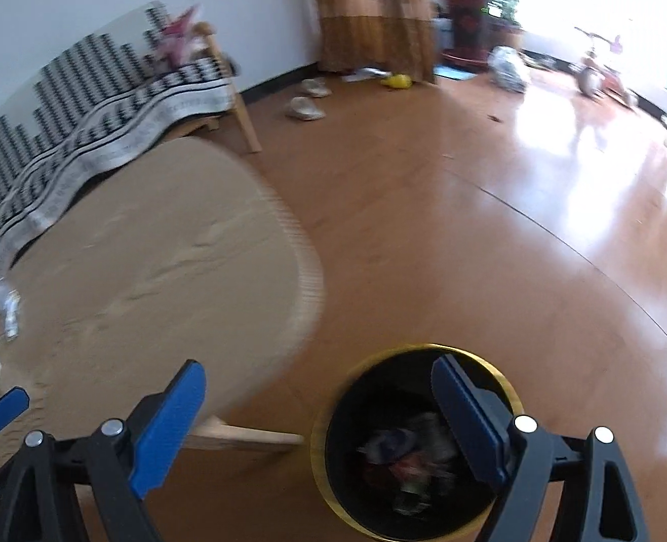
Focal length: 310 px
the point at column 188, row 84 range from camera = 35 inches
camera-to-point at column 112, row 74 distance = 39 inches
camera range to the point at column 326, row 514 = 18 inches
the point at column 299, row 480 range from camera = 20 inches
